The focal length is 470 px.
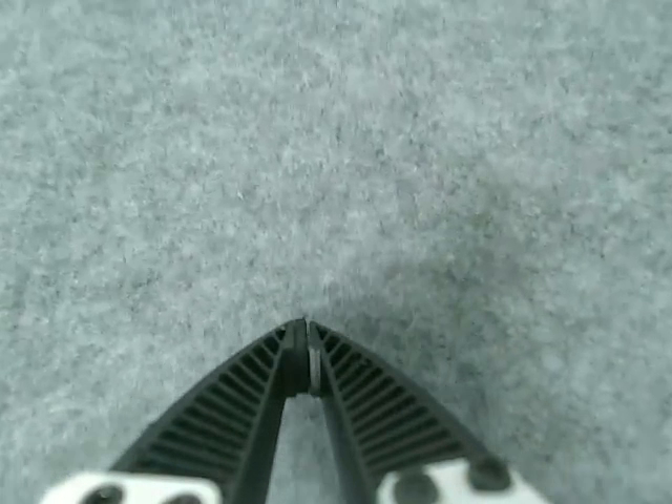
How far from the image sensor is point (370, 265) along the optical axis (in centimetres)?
17.6

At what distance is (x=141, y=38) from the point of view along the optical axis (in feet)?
0.707

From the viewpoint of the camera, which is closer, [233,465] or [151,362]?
[233,465]

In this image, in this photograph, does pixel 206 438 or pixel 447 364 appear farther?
pixel 447 364

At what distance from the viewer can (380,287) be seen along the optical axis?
173 millimetres

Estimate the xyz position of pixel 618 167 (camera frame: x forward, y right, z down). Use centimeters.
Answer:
(19.4, 11.6, -3.5)

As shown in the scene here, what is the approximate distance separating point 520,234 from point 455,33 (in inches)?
4.09

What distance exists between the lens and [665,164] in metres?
0.195

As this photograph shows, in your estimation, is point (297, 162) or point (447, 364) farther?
point (297, 162)

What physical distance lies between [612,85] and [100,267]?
226 mm

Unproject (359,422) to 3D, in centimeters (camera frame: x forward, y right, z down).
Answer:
(9.1, 0.5, 3.3)

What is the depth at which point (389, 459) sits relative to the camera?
0.266ft

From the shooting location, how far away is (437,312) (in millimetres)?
169

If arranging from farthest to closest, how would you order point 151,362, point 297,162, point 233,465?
point 297,162 > point 151,362 > point 233,465

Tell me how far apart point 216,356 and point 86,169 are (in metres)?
0.093

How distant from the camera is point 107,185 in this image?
0.186 meters

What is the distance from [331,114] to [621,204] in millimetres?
122

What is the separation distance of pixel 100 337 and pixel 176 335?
0.026 metres

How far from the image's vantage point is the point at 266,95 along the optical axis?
8.08 inches

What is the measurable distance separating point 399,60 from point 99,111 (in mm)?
131

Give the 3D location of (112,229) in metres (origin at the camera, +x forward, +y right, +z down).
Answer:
(0.179, -0.083, -0.009)

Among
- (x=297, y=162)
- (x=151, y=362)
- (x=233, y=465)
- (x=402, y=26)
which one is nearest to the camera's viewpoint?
(x=233, y=465)

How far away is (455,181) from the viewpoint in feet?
0.625
